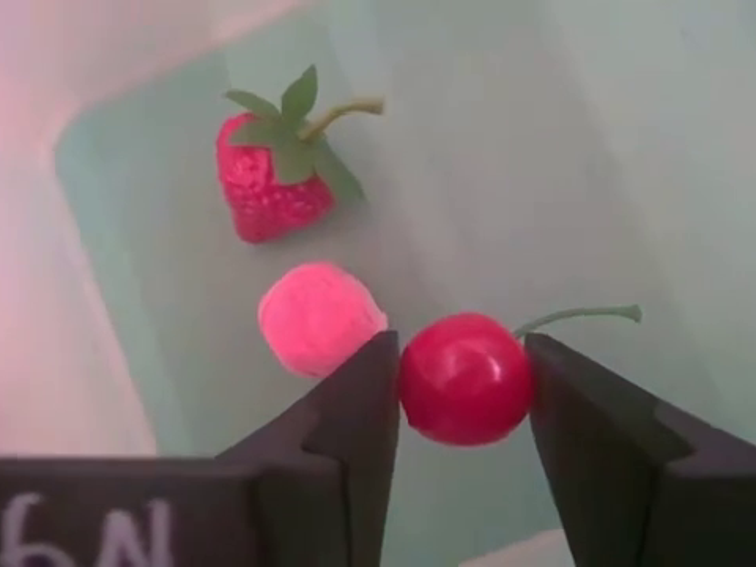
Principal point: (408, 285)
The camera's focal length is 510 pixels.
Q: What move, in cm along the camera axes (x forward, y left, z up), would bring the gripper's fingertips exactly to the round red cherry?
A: [-1.3, -0.1, 0.0]
